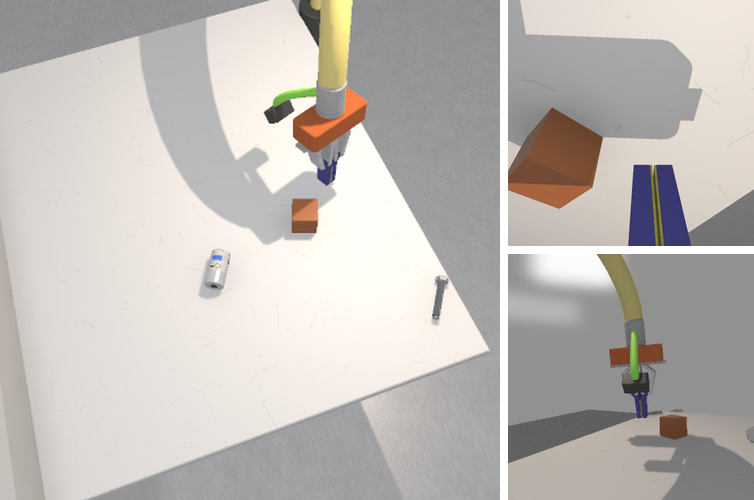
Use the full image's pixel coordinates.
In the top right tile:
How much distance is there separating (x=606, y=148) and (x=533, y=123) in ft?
0.194

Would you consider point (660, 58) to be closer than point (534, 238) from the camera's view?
Yes

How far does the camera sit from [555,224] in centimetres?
29.8

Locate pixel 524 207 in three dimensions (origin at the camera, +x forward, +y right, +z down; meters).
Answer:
(0.266, -0.127, 0.100)

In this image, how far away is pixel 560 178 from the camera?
135 mm

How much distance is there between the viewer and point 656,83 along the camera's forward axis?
0.134 metres

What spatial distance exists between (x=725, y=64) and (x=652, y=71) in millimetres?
42

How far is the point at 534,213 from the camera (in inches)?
10.88

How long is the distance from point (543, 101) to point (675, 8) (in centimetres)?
10.1

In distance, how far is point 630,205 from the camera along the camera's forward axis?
9.77 inches

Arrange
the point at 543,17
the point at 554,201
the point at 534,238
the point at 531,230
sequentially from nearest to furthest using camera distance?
the point at 543,17 < the point at 554,201 < the point at 531,230 < the point at 534,238

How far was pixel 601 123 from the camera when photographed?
16.1 centimetres

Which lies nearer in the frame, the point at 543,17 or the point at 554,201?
the point at 543,17

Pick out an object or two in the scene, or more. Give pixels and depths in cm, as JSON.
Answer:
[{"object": "cube", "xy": [555, 161], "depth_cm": 13.3}]

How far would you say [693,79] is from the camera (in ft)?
0.429

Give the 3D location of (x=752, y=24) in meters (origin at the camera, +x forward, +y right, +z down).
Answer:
(0.107, 0.061, -0.049)

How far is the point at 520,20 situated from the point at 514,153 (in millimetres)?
119

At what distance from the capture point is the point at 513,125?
169 millimetres
